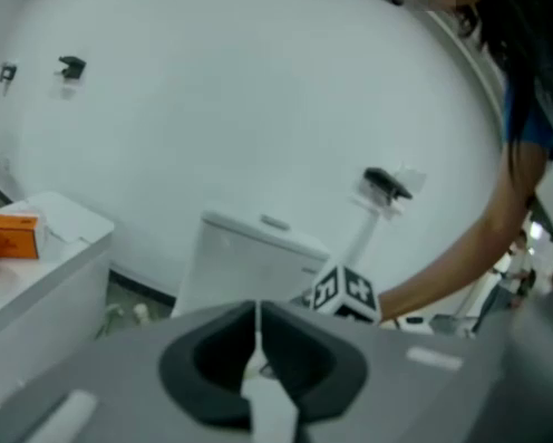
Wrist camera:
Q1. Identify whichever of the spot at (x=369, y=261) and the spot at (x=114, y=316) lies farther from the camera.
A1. spot at (x=369, y=261)

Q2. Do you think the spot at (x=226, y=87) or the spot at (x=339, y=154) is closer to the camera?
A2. spot at (x=226, y=87)

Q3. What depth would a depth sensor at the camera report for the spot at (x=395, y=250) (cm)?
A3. 98.2

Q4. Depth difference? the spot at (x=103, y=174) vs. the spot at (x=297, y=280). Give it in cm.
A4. 8.5

